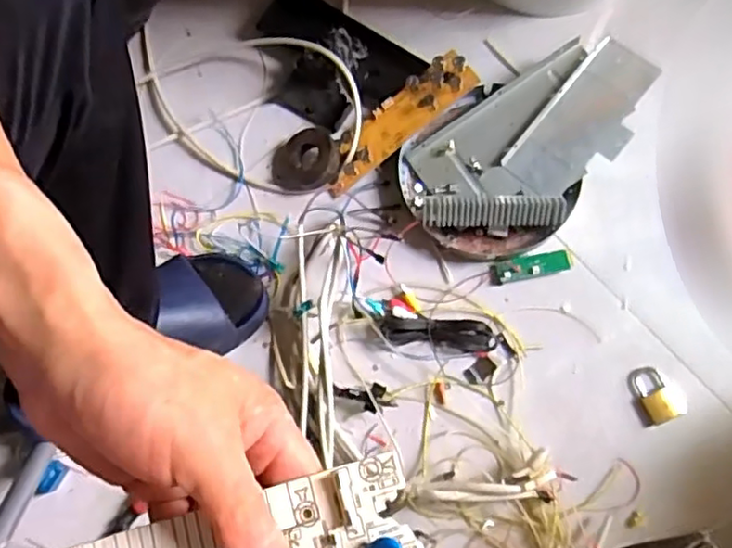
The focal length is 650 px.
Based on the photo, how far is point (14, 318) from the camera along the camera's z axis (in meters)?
0.25

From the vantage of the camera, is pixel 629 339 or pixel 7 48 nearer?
pixel 7 48

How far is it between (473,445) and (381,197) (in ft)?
0.95

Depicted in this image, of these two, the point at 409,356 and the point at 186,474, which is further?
the point at 409,356

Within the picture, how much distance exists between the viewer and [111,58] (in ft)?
1.16

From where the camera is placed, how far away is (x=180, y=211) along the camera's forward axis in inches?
29.30

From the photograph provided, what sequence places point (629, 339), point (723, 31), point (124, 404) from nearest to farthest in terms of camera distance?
point (124, 404) < point (629, 339) < point (723, 31)

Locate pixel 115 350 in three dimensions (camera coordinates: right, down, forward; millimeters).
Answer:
(-94, 29, 244)

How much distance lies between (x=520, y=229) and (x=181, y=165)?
39.5 centimetres

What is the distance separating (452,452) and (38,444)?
1.368 ft

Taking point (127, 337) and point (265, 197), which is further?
point (265, 197)

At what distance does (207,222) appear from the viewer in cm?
74.2

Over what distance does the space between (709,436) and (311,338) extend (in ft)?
1.41

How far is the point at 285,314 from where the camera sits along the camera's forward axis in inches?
27.86

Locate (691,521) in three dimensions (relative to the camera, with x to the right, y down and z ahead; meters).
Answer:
(0.323, 0.246, 0.630)

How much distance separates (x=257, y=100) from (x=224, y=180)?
10.7 centimetres

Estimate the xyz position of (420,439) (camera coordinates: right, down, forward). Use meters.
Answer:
(0.058, 0.174, 0.675)

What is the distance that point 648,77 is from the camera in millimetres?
705

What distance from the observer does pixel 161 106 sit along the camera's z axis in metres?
0.77

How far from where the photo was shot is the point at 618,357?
2.227 feet

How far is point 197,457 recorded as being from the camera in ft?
0.77

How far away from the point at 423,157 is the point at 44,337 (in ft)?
1.79

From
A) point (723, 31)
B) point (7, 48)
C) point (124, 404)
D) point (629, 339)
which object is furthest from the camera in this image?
point (723, 31)
